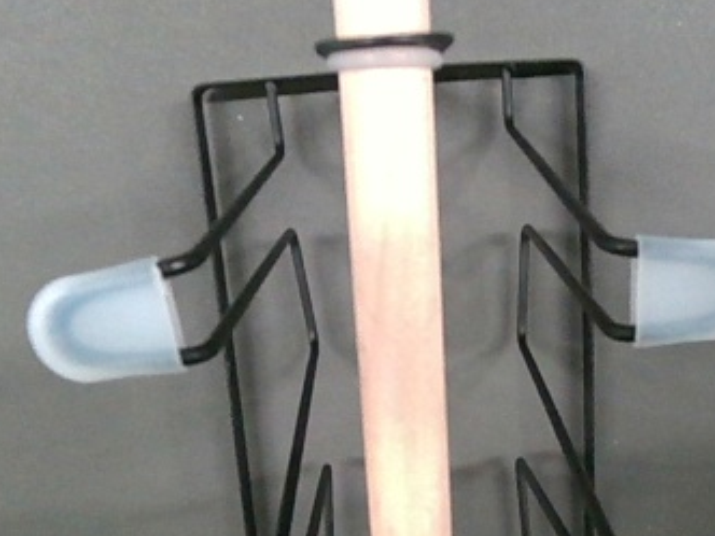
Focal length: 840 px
Can you tell how far the surface at 287,526 is from the camera? Roughly is fine. Maybe 321 mm.
How far does the surface at 259,330 lie from the point of view of this shot? Roughly is fine. The camera is 318 mm from the surface at 259,330.
Could you estimate how far the surface at 345,100 is from the camera? Roughly is fine. 129 mm.
I need the actual distance from the surface at 660,52 to the surface at 287,526, not the on-screen one. Roughly is fine. 225 mm
Along the optical axis, what's the offset from the surface at 390,433 to the surface at 660,52? Roughly is fine. Something like 161 mm.
Estimate the true distance between the surface at 108,108 and the surface at 82,158. Roughly is fine. 20 mm or so.
please estimate depth for the surface at 82,158
Roughly is fine. Depth: 312 mm.
Give the depth of the surface at 108,108 relative to the camera. Roughly is fine. Estimated at 309 mm.
